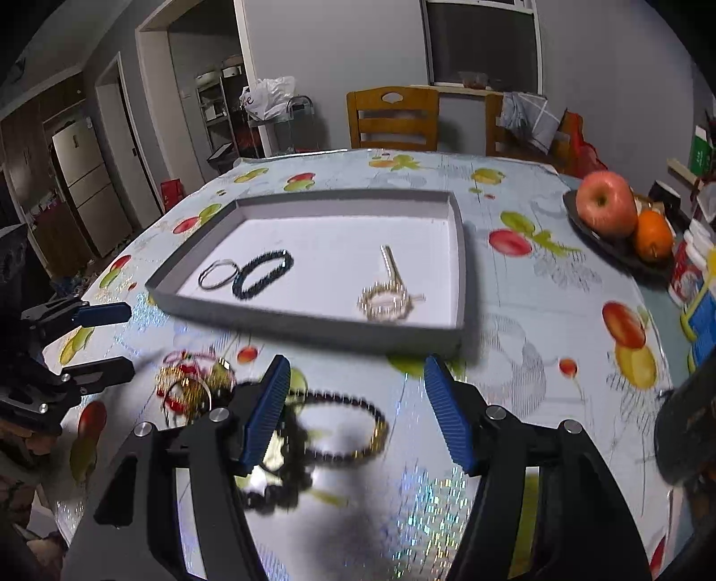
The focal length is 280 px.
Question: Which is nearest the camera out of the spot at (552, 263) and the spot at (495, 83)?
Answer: spot at (552, 263)

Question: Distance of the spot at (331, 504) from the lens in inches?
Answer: 4.5

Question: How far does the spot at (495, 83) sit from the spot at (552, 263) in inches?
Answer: 44.1

